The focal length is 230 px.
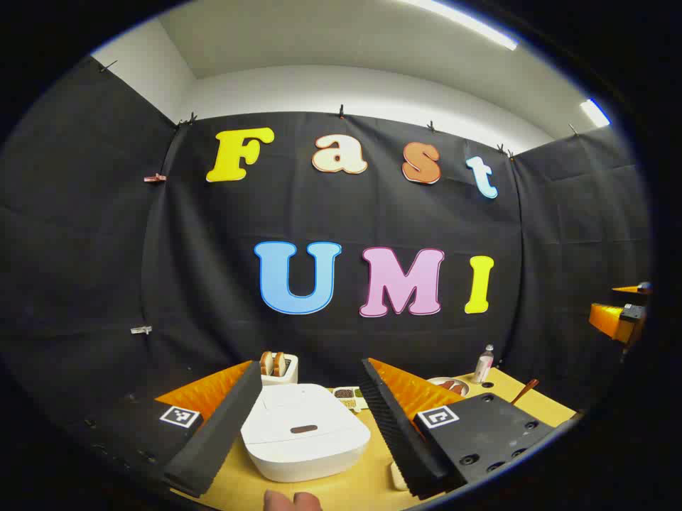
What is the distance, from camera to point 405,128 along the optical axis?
927mm

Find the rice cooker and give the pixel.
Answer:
[305, 441]

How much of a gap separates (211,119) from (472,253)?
4.736 ft

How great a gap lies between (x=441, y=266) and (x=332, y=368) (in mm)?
643

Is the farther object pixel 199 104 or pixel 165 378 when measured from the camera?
pixel 199 104

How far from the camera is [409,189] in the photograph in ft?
2.92

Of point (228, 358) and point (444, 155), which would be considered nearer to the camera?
point (228, 358)

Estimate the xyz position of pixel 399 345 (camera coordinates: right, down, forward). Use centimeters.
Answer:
(24.6, 40.2, 82.6)

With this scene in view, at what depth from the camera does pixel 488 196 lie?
3.040 feet

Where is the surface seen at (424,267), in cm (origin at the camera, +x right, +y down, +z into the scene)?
(33.6, 5.4, 86.6)

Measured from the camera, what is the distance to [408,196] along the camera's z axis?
0.89 metres

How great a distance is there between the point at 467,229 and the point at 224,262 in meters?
1.03

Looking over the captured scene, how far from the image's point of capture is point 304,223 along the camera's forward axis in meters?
0.85

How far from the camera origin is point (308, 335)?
0.82 metres

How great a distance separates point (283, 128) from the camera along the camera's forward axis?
861mm

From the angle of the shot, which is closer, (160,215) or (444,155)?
(160,215)

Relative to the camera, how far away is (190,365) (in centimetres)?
73.2

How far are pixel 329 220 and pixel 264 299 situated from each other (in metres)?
0.43
